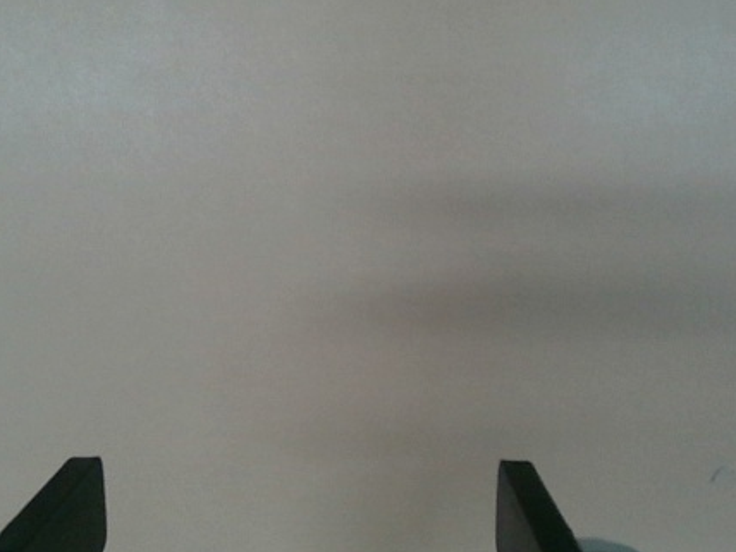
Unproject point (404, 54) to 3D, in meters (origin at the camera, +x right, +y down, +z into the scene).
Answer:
(0.031, -0.190, 0.564)

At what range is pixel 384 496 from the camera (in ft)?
2.13

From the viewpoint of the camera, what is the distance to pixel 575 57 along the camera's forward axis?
1.895ft

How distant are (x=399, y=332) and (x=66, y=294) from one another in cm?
30.1

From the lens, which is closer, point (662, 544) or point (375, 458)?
point (375, 458)

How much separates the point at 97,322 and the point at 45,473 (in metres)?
0.16

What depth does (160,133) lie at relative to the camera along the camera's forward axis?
1.837ft

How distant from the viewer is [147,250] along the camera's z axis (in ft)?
1.90

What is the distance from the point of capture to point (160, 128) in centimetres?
55.9

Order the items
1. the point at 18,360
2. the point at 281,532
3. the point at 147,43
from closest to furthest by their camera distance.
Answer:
the point at 147,43, the point at 18,360, the point at 281,532

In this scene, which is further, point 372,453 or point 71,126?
point 372,453

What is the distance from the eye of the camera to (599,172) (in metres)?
0.60

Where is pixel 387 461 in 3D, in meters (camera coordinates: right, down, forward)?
(0.018, 0.176, 0.642)

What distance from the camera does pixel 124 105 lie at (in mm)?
552

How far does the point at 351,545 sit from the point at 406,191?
0.35 m

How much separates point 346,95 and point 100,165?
0.22 m

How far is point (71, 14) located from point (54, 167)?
0.13 meters

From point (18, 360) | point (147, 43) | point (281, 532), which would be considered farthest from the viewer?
point (281, 532)

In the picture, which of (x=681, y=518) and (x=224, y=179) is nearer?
(x=224, y=179)

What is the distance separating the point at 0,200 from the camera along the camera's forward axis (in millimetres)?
560

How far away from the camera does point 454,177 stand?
23.25 inches

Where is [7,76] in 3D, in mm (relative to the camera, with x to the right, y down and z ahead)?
(-303, -167, 539)

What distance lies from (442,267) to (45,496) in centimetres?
49.7
